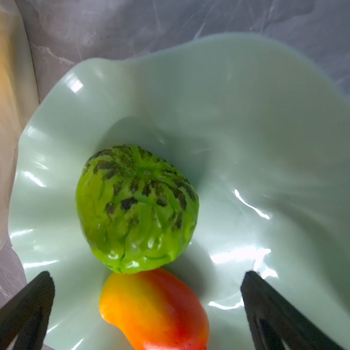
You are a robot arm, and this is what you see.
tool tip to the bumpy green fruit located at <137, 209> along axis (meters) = 0.010
